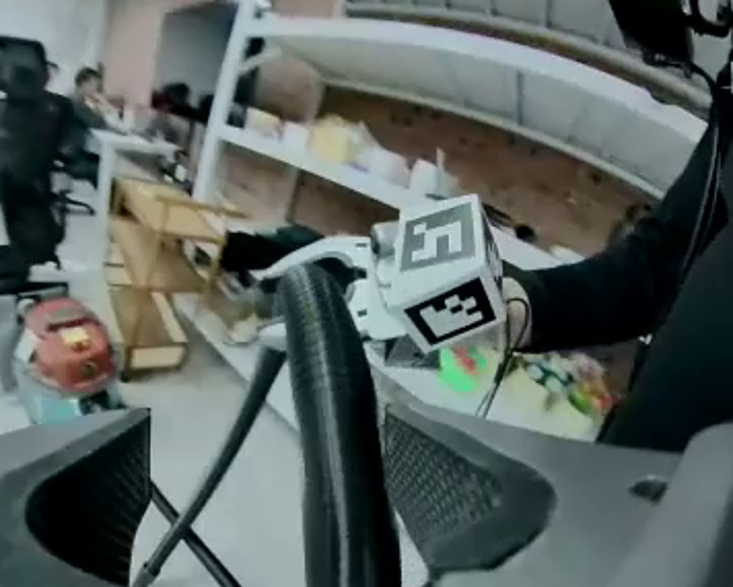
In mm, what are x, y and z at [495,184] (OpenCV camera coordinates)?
(567, -449, 1312)

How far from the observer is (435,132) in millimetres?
1354

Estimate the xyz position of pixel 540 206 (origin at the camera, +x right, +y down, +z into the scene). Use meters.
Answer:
(0.731, -0.334, 1.256)

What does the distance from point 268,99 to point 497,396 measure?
1939 millimetres

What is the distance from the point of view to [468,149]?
1.32 meters

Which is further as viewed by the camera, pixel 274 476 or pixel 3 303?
pixel 274 476

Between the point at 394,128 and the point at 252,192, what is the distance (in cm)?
100.7

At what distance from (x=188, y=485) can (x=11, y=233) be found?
3.487 ft

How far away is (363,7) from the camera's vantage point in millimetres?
1239

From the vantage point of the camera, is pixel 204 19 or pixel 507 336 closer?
pixel 507 336

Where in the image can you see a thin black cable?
[217, 470]

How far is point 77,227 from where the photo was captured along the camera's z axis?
66.28 inches

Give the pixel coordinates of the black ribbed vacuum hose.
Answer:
(340, 515)

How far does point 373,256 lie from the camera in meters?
0.26

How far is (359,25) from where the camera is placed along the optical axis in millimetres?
737

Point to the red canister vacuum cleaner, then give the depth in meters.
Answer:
[66, 344], 0.567 meters

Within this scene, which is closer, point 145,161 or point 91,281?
point 91,281

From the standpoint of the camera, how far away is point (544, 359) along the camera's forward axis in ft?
3.12

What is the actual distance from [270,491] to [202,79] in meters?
2.01

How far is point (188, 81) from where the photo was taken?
1.37 m
